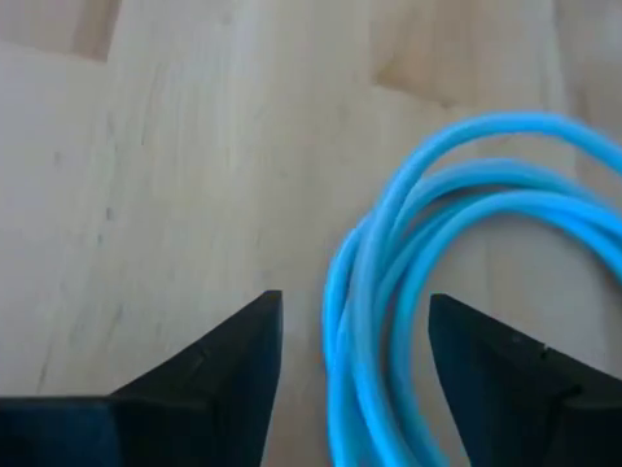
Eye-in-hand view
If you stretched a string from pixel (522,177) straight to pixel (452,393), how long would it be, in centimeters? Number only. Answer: 8.9
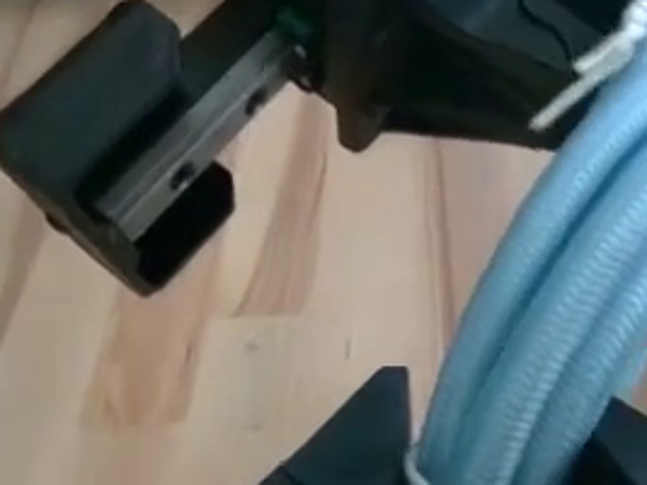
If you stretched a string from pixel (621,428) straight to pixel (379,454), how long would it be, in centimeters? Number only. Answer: 2.7
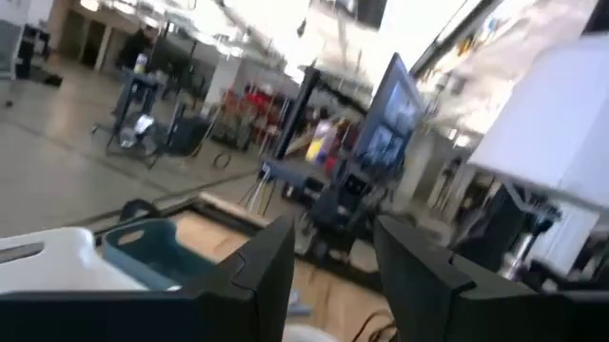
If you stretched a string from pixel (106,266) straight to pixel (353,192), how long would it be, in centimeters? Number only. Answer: 43.4
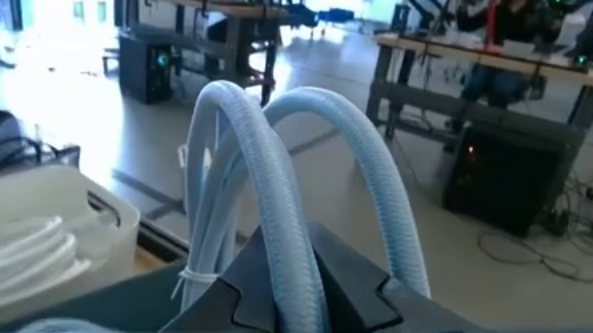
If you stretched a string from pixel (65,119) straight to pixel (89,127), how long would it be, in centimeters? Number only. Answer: 22.2
